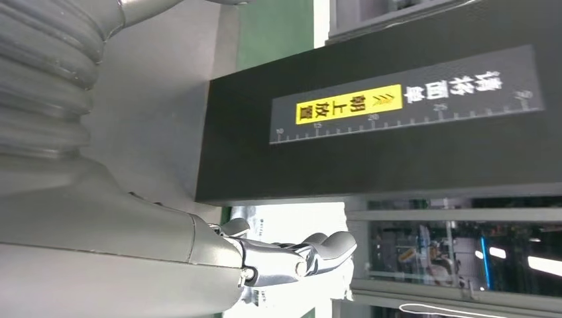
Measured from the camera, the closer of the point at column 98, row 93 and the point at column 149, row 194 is the point at column 98, row 93.
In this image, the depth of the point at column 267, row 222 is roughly 13.9 in.
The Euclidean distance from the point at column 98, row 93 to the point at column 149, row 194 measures 3.8 in.
